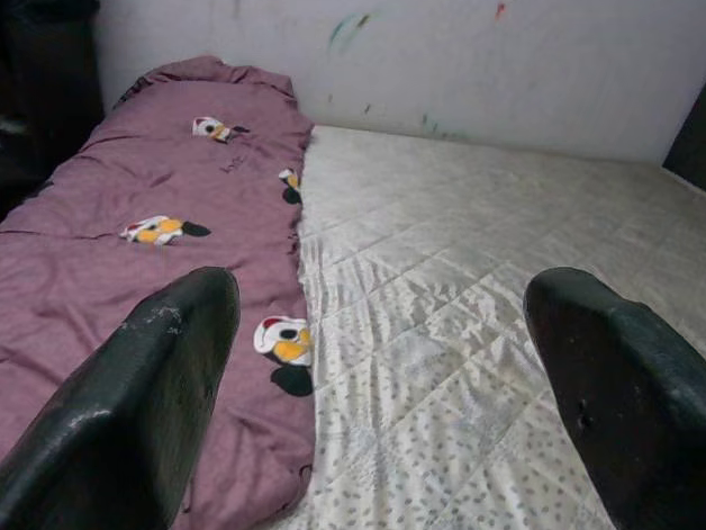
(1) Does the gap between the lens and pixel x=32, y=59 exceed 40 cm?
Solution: yes
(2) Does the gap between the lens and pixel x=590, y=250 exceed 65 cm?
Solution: yes
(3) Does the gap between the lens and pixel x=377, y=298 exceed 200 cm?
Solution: no
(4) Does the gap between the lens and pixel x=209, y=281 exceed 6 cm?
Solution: yes
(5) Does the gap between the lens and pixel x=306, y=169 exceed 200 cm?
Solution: no
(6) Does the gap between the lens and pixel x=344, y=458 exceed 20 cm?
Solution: yes
